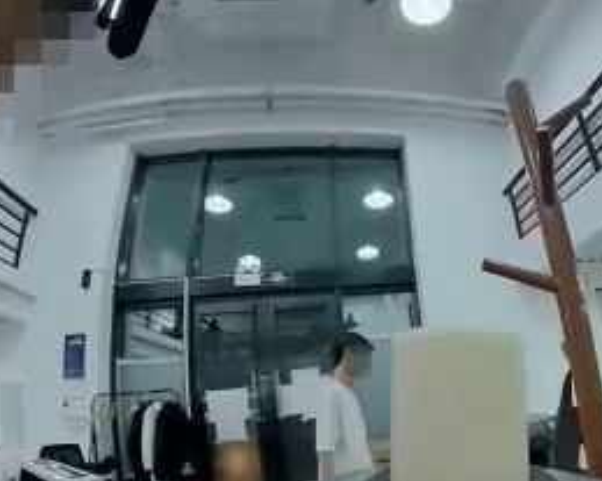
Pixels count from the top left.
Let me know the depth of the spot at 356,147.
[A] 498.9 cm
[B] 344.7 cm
[A] 498.9 cm
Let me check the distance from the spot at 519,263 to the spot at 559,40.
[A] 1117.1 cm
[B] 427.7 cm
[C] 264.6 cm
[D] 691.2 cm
[C] 264.6 cm
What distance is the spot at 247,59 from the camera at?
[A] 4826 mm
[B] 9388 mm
[A] 4826 mm
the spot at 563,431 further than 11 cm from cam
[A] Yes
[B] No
[A] Yes
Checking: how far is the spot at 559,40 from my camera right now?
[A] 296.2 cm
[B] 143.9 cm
[A] 296.2 cm
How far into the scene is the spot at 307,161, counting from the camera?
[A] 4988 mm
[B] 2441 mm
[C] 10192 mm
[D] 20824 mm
[A] 4988 mm
